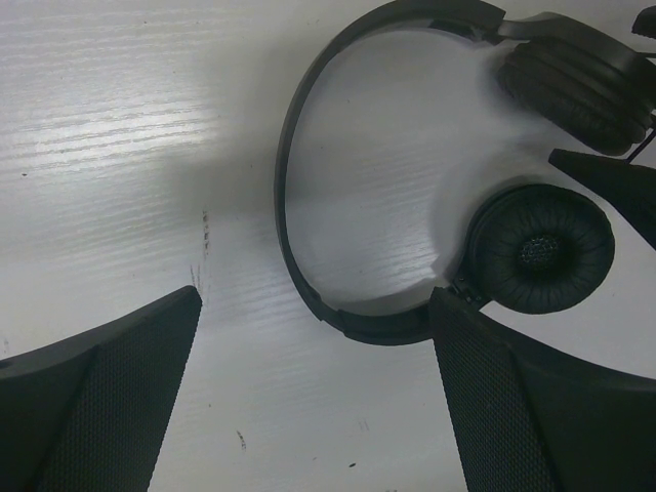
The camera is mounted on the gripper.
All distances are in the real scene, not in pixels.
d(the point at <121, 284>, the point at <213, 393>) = 80 mm
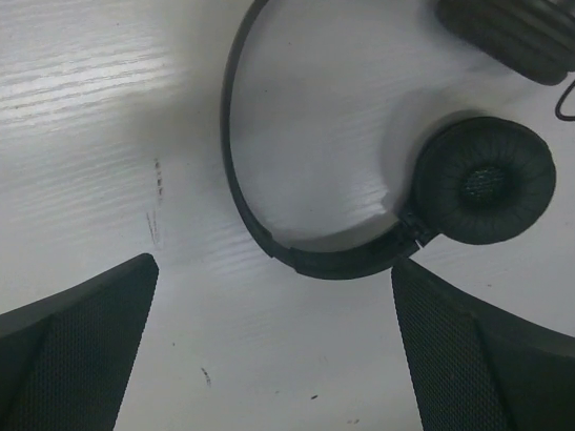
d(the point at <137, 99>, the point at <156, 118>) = 12 mm
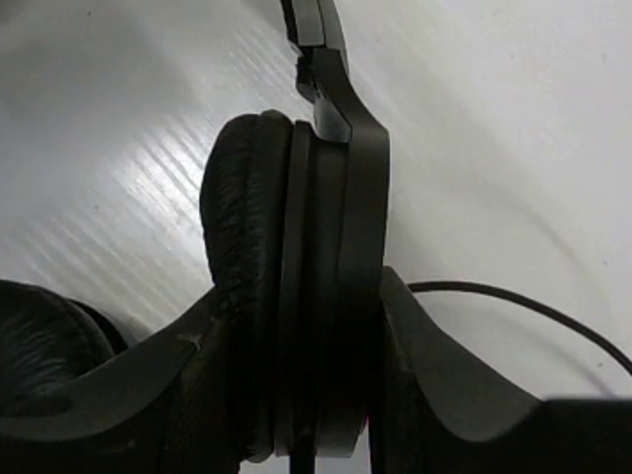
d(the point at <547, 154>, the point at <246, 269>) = 125 mm
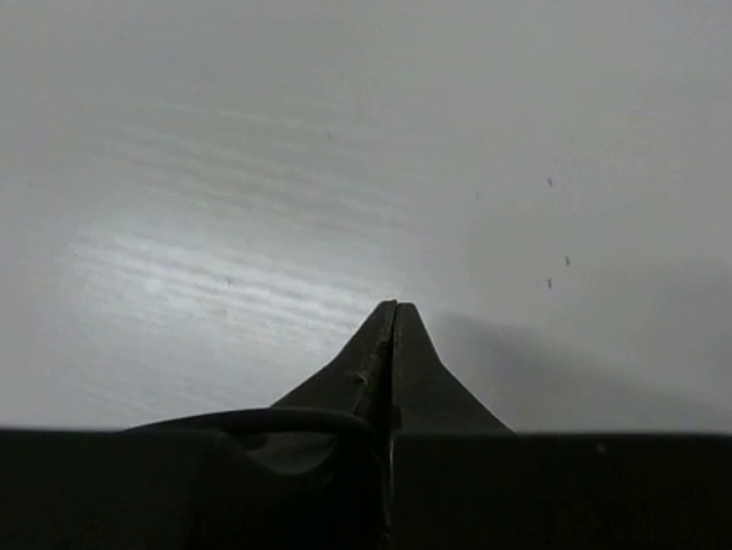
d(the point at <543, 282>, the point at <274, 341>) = 80 mm
